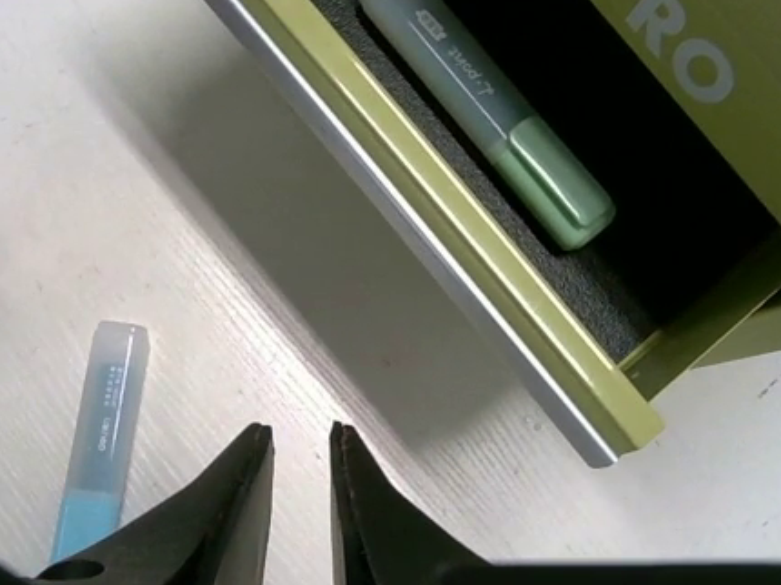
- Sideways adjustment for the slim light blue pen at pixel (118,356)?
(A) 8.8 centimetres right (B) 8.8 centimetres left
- (B)
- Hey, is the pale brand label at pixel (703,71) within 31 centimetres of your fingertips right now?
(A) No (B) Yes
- (B)
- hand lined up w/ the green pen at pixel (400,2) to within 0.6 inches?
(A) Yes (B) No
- (B)
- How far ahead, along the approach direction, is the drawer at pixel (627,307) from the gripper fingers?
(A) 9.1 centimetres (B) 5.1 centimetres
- (A)
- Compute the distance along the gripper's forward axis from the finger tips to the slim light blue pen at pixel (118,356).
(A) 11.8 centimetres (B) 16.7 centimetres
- (A)
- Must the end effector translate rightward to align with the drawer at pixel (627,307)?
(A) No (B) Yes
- (B)
